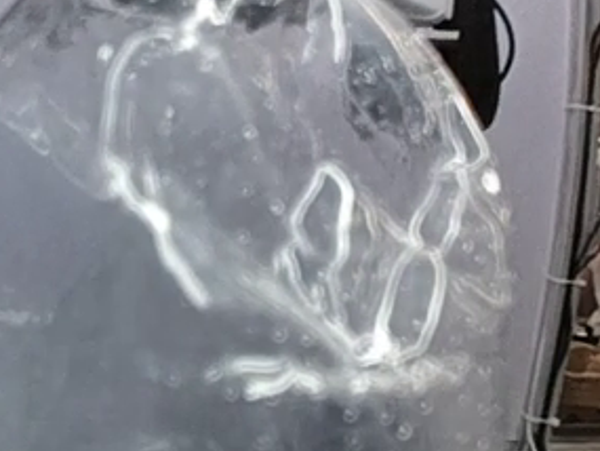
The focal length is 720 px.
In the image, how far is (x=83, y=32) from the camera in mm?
62

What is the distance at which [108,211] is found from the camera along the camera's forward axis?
0.184 feet

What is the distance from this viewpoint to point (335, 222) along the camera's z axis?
6.1 cm

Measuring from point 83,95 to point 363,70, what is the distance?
0.085ft

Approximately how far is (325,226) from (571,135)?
72.9 cm

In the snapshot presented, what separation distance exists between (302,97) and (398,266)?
0.056ft

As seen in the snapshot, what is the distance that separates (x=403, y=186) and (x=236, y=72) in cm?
1.8

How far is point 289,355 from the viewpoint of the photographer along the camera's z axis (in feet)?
0.184

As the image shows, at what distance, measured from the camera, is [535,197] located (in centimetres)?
74.4

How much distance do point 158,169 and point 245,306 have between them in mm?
13

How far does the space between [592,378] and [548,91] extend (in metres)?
0.362

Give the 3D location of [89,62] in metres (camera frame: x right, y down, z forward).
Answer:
(-0.018, -0.015, 0.061)

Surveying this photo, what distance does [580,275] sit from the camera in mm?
740

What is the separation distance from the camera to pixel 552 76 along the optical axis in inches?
28.68

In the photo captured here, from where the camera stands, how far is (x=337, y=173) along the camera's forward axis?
63mm

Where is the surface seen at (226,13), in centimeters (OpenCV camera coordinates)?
(-0.6, -2.0, 6.5)

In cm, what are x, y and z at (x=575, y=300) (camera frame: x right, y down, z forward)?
(30.2, 7.5, 74.4)

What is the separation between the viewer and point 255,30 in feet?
0.213
